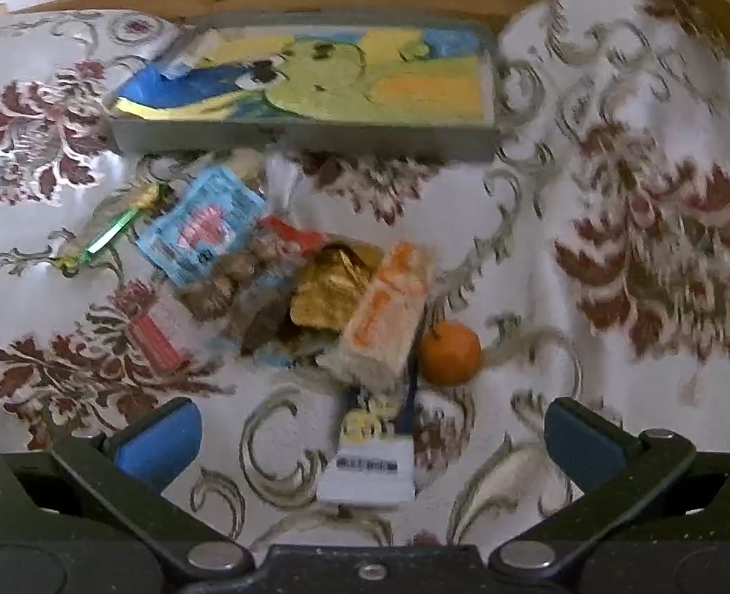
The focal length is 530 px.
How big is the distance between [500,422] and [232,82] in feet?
1.51

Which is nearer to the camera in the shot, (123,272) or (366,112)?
(123,272)

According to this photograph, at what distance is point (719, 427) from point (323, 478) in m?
0.19

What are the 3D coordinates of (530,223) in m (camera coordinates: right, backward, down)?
(0.125, -0.386, -0.055)

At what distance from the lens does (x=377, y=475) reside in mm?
239

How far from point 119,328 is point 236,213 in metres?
0.12

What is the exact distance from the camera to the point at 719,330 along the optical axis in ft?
0.77

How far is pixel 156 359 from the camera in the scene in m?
0.33

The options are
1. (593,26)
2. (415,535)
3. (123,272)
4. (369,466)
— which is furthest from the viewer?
(593,26)

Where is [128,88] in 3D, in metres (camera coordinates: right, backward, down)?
(-0.236, -0.462, -0.204)

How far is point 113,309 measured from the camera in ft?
1.17

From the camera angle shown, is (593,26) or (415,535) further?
(593,26)

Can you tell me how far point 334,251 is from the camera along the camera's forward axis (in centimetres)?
37.4

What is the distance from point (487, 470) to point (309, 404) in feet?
0.34

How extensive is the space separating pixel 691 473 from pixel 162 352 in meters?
0.31

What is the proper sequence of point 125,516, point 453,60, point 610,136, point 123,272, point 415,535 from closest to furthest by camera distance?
point 125,516
point 415,535
point 610,136
point 123,272
point 453,60

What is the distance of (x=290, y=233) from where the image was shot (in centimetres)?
38.3

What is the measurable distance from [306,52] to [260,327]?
390 mm

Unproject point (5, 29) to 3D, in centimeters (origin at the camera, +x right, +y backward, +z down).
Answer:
(-42.6, -45.9, -30.7)

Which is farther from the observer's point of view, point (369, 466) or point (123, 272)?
point (123, 272)

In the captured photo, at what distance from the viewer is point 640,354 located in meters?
0.27

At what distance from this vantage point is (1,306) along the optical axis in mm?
334

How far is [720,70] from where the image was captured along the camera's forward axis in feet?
1.17
